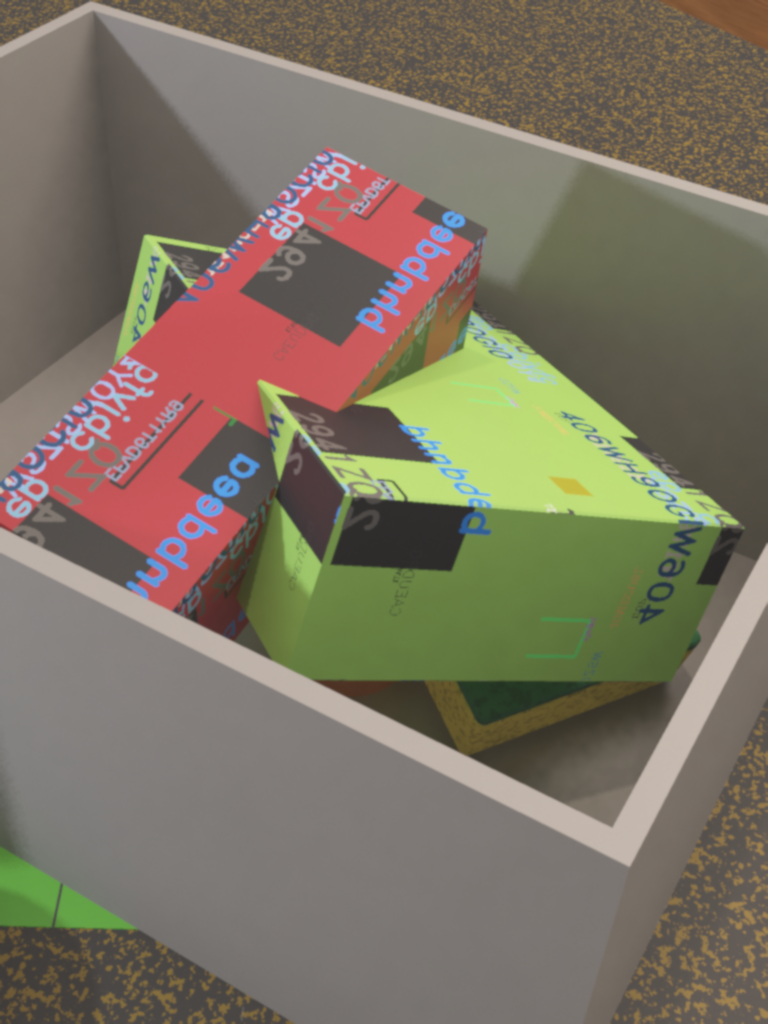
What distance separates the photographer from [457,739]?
0.514 m

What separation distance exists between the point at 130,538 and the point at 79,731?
0.201 feet

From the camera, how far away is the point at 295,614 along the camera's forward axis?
38.8cm

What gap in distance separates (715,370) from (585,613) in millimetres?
176

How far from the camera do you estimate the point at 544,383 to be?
51.4 centimetres

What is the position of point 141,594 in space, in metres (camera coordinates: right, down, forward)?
(-0.069, 0.023, 0.380)

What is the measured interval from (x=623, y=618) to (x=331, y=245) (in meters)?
0.160

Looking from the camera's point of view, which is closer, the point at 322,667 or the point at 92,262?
the point at 322,667

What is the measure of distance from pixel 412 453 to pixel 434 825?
12.4 centimetres

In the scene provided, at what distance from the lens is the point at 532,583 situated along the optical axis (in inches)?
16.29

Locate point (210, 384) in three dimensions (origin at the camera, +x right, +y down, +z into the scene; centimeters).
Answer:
(-5.5, -4.0, 42.0)

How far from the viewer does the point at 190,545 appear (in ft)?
1.277

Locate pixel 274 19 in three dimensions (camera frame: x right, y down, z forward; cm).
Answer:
(-8.5, -38.2, 103.4)

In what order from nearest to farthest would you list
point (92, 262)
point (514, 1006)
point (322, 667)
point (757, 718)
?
point (514, 1006) → point (322, 667) → point (757, 718) → point (92, 262)

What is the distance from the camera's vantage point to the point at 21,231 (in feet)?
2.085

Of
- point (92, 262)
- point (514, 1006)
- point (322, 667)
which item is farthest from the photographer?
point (92, 262)

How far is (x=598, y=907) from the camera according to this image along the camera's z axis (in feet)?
1.022

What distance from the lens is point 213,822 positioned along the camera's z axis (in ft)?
1.273

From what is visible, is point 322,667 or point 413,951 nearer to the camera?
point 413,951

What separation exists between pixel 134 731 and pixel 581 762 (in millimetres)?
208

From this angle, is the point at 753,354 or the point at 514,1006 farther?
the point at 753,354

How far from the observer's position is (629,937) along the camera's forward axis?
0.378 m

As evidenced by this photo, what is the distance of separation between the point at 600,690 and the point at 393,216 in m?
0.198
